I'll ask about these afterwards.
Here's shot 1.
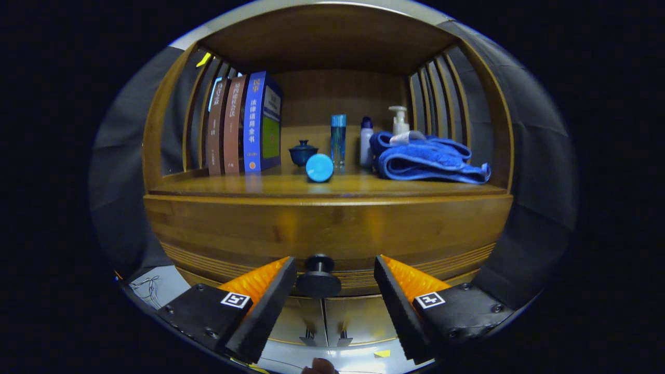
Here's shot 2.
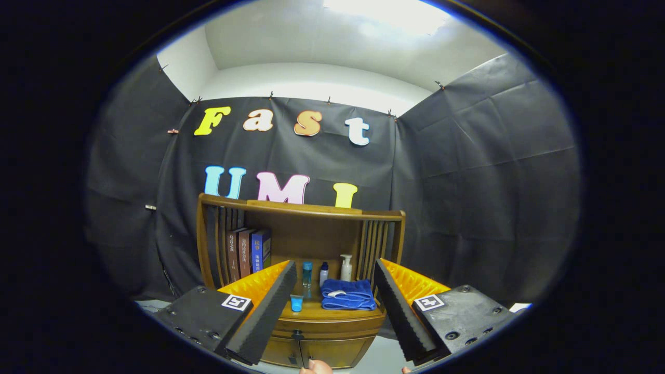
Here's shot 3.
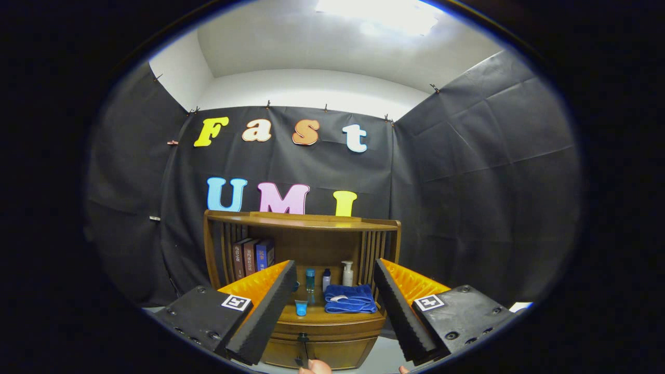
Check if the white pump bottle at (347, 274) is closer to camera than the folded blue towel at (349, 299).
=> no
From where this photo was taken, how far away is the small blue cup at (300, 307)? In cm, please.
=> The small blue cup at (300, 307) sits about 45.7 centimeters away.
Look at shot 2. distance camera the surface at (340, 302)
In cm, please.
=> 43.1 centimeters or so.
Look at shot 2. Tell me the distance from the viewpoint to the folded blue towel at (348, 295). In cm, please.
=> Maybe 45.6 centimeters.
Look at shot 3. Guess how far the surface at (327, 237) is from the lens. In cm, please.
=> Maybe 74.7 centimeters.
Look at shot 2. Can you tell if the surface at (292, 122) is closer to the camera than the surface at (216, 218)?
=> no
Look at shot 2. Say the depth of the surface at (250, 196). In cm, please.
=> Somewhere near 93.3 centimeters.
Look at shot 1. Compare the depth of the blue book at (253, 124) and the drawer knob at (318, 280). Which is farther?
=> The blue book is the farther one.
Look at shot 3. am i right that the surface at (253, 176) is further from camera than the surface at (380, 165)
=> no
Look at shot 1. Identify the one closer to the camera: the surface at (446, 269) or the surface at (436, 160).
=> It's the surface at (446, 269).
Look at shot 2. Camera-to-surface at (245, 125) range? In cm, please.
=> Approximately 101.5 centimeters.
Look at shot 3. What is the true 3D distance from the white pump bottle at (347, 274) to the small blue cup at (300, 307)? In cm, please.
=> Looks like 26.5 centimeters.
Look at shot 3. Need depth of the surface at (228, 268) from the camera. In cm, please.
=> Around 47.5 centimeters.
